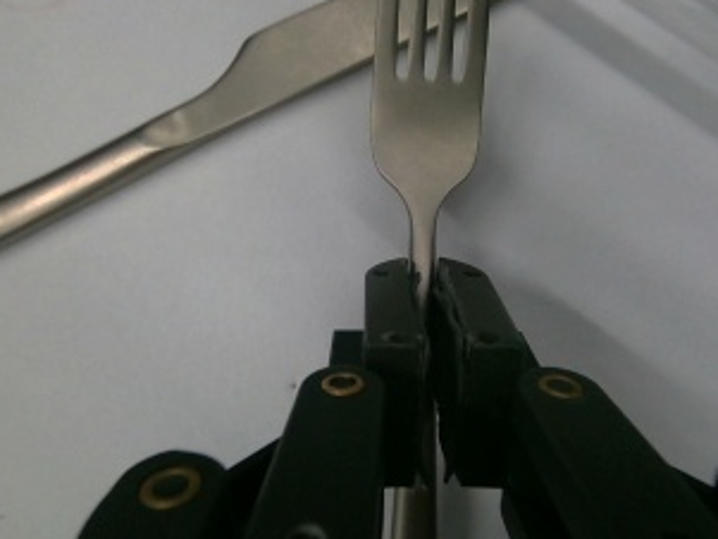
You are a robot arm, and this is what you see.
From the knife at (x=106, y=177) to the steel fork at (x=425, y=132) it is 8.7 cm.
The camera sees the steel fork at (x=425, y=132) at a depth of 9.7 cm.
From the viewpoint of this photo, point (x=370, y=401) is 6.6 cm away.
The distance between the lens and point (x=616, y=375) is 11.2 cm.
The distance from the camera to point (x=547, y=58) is 12.5 cm.
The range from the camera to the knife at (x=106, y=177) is 13.5 cm.
